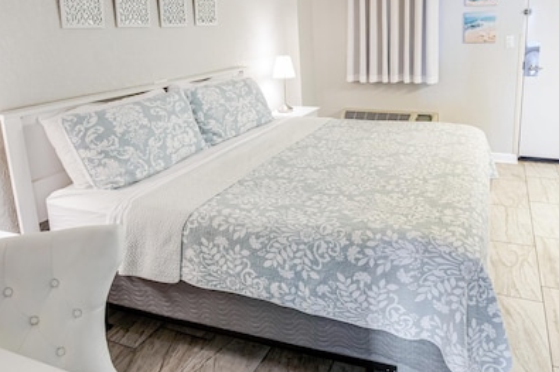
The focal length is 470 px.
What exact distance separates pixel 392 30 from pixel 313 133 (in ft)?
6.41

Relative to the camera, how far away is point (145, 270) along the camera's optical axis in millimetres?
2208

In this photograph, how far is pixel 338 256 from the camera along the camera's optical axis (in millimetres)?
1785

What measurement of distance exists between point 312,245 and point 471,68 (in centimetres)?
352

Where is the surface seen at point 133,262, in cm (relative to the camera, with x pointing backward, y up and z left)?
(-224, -33, 63)

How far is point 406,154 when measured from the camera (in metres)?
2.74

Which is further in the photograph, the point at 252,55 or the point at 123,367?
the point at 252,55

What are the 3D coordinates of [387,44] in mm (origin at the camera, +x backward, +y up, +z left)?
(-4682, 1477, -1121)

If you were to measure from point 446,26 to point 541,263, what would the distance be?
108 inches

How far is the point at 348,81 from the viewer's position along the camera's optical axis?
5.04 metres

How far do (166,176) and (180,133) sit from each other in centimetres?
35

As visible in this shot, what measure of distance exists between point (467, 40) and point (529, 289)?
2855 mm

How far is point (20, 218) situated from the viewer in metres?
2.45

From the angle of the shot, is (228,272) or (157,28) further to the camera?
(157,28)

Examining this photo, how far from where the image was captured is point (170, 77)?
3337mm

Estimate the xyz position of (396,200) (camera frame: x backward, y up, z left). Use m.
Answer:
(-2.07, -0.06, -0.53)

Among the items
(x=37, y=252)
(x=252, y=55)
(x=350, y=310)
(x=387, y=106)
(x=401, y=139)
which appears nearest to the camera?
(x=37, y=252)

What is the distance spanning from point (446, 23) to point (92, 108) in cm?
347

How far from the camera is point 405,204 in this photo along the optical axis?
201 cm

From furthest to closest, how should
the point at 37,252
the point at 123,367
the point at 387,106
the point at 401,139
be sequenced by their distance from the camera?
the point at 387,106
the point at 401,139
the point at 123,367
the point at 37,252

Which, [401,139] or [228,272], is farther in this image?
[401,139]

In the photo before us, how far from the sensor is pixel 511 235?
10.0 ft

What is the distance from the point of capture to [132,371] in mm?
2213
